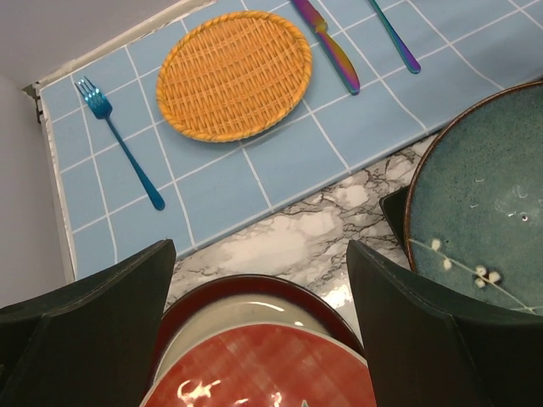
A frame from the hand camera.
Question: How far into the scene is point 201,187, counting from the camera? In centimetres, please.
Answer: 34.6 centimetres

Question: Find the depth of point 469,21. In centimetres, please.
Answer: 35.3 centimetres

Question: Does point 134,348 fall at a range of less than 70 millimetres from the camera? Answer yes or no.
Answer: no

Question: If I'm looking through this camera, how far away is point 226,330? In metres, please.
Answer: 0.260 metres

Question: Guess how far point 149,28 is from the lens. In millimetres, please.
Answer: 465 millimetres

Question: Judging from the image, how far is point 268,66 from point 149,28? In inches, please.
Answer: 8.5 inches

